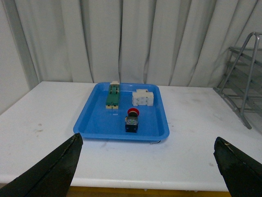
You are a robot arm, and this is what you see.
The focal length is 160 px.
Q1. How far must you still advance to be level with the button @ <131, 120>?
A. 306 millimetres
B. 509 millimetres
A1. A.

